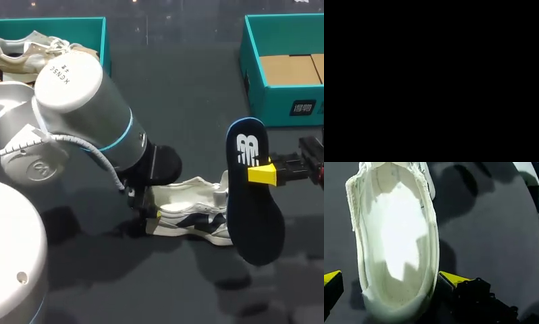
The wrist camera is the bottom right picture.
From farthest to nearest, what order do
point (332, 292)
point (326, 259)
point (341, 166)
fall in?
point (341, 166), point (326, 259), point (332, 292)

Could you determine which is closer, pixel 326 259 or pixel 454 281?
pixel 454 281

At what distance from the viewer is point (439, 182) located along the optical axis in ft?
0.738

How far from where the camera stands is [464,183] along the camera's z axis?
232 mm

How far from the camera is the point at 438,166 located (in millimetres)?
232

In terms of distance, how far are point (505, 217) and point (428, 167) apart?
18.3cm

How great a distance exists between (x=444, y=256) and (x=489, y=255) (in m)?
0.082

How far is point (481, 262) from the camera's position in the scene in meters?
0.211

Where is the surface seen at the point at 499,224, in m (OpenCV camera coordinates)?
(0.133, -0.029, 0.227)

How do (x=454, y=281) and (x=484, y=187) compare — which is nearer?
(x=454, y=281)

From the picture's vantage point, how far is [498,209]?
0.233 meters

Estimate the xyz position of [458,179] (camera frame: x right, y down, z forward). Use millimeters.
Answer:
(59, -119, 232)

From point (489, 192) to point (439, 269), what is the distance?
17.7cm

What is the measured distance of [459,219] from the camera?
218 mm

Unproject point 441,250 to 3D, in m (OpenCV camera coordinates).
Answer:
(0.016, 0.011, 0.206)

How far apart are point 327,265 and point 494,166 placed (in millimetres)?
412

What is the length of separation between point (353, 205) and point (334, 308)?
0.196 m

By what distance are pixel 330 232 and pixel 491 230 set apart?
0.293 meters

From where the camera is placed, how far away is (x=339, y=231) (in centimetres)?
18.7

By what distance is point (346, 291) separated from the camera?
17.4 centimetres

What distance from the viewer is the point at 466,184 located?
9.15 inches

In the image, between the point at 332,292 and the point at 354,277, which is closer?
the point at 332,292

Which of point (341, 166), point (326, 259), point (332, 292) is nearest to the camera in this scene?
point (332, 292)
